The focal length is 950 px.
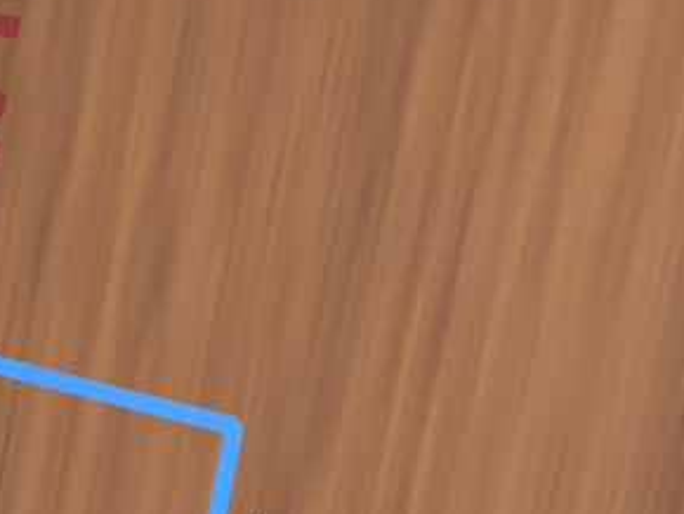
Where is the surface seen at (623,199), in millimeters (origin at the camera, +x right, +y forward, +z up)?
(37, 122, 8)

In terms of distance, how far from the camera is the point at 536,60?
12.4cm

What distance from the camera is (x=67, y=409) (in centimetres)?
14.6

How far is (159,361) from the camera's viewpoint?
0.463ft

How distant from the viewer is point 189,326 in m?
0.140

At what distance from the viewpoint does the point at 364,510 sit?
0.136 meters

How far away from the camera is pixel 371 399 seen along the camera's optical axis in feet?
0.439

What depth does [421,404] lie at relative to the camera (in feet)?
0.433

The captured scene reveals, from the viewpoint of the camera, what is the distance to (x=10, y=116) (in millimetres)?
143

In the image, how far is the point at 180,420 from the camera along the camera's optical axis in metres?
0.141
